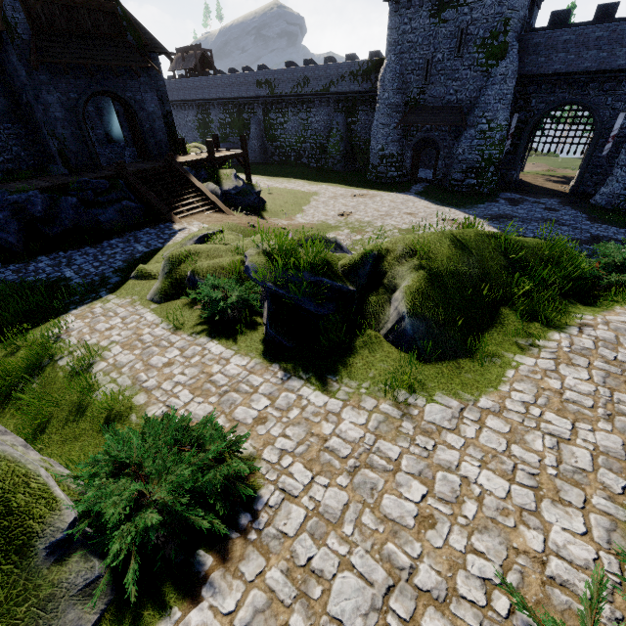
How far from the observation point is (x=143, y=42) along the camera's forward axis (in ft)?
58.7

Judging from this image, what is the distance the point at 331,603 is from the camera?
3.18m

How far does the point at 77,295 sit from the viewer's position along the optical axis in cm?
1015

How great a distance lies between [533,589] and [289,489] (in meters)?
2.79

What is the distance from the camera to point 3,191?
12836 millimetres

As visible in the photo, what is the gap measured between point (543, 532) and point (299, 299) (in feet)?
17.3

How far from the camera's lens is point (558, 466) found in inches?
164

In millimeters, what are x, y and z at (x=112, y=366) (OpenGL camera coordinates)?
(-4401, -1173, -6887)

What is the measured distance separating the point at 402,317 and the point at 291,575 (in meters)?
4.61

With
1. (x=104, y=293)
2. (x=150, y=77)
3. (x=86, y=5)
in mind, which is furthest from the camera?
(x=150, y=77)

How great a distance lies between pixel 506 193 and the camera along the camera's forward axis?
90.4ft

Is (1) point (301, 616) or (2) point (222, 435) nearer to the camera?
(1) point (301, 616)

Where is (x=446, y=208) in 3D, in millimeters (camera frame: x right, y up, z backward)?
(9924, 7743, -23266)

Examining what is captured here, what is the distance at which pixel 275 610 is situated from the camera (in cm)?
313

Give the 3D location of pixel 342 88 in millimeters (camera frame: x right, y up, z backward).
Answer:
(3205, 24115, -33625)

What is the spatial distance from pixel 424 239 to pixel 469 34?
2669 cm

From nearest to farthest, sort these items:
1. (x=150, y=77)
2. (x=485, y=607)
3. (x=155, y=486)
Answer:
1. (x=485, y=607)
2. (x=155, y=486)
3. (x=150, y=77)

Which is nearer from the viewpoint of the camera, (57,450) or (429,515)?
(429,515)

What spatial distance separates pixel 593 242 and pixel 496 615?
71.2 ft

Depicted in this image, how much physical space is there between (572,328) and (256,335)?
6770 mm

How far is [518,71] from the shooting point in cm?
2530

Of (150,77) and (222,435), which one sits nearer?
(222,435)

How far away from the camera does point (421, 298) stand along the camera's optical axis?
653 cm
